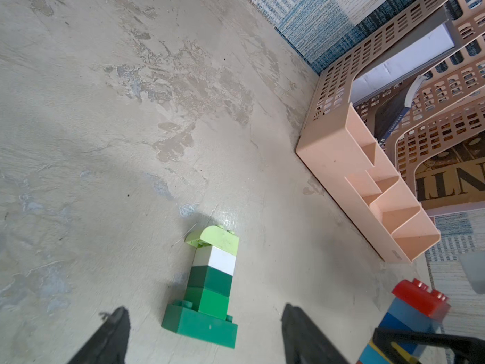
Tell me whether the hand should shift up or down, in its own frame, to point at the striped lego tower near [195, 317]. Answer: Down.
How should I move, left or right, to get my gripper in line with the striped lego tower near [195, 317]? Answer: Left.
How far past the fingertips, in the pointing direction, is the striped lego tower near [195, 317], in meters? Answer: 0.066 m.
